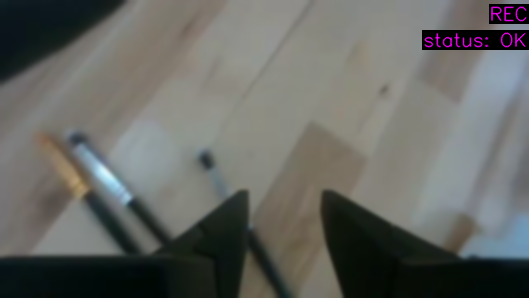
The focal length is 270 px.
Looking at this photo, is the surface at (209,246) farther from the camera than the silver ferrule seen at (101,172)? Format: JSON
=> {"estimate": false}
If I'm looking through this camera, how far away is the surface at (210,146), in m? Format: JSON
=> {"estimate_m": 0.160}
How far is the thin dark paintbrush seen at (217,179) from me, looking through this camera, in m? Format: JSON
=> {"estimate_m": 0.157}
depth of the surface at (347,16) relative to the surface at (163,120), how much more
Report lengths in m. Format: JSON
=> {"estimate_m": 0.036}
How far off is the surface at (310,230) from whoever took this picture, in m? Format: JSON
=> {"estimate_m": 0.162}
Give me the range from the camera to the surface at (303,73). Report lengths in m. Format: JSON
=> {"estimate_m": 0.179}
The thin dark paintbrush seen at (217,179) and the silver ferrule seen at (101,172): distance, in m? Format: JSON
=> {"estimate_m": 0.062}
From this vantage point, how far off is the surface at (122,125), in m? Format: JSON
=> {"estimate_m": 0.152}
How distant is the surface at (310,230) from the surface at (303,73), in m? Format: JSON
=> {"estimate_m": 0.101}
